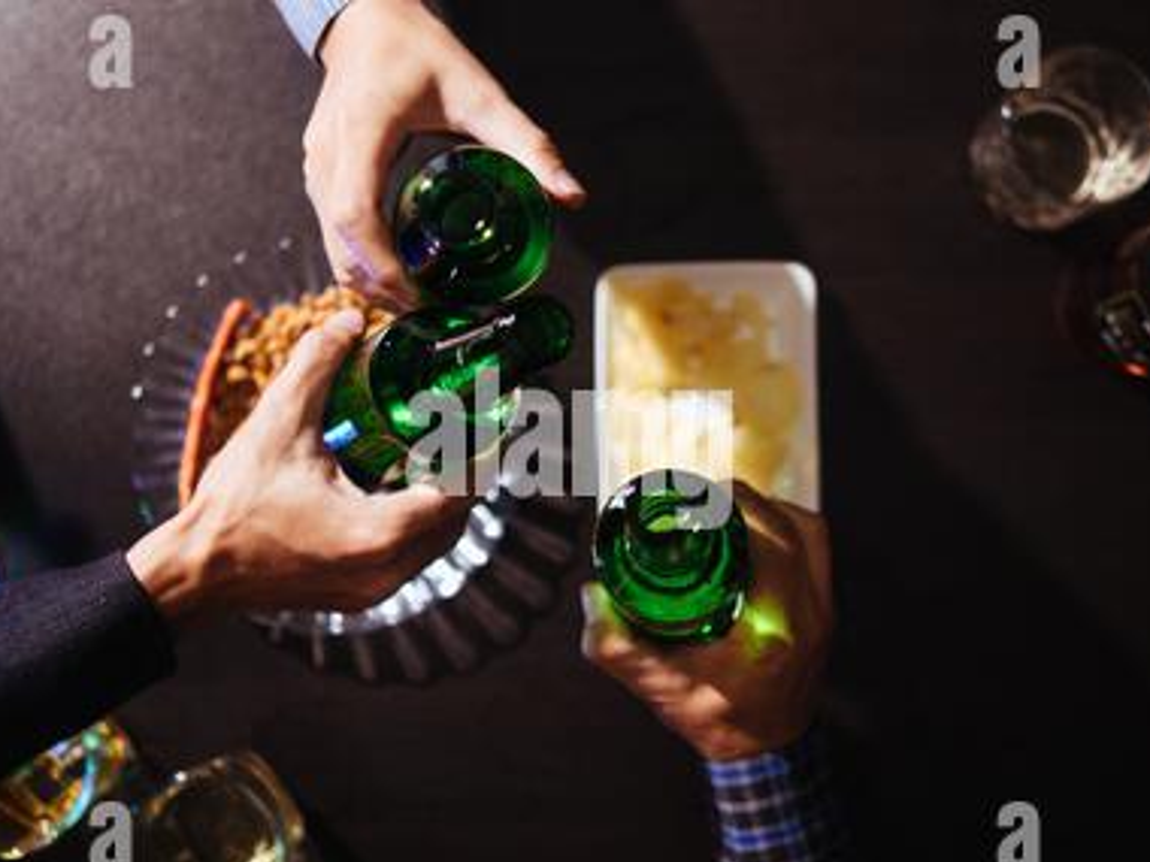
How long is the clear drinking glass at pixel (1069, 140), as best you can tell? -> 91 millimetres
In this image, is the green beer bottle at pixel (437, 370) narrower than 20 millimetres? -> No
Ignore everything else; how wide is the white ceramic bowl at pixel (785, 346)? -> 113 millimetres
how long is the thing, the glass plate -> 215 millimetres
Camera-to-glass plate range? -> 729 millimetres
